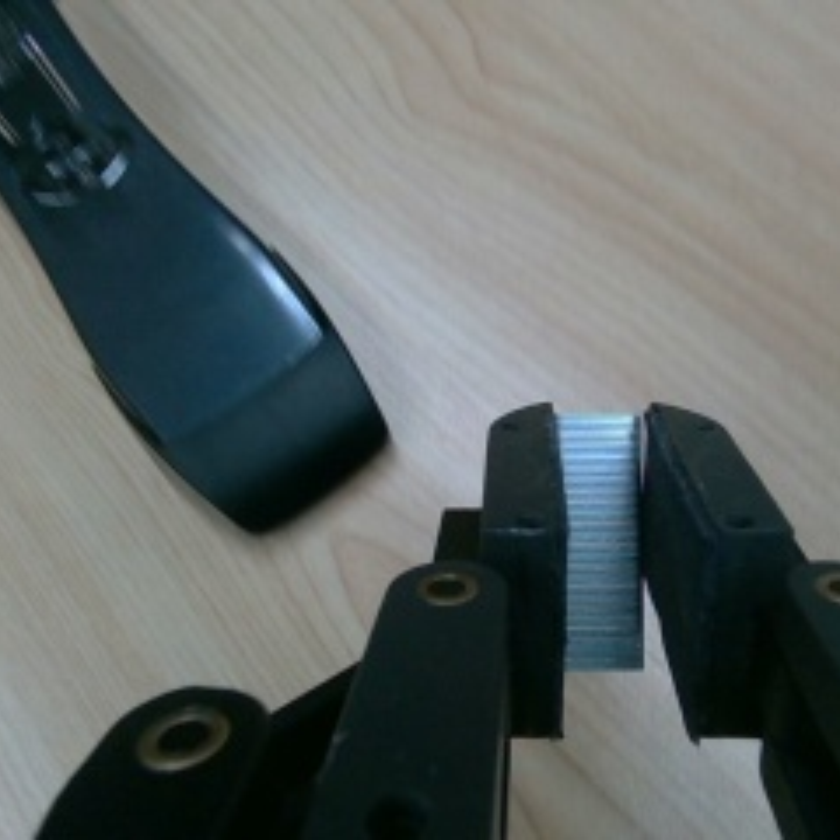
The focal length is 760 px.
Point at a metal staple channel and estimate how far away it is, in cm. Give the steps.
Pixel: (593, 435)
Endpoints: (598, 414), (602, 669)
Size in pixels = sqrt((602 - 598)^2 + (669 - 414)^2) = 255 px
Actual size ≈ 3.4 cm
Distance from the camera = focal length * actual size / size in pixels = 760 * 3.4 / 255 = 10.1 cm
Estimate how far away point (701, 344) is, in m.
0.19
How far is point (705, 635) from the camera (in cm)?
7.6
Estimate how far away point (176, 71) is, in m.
0.23
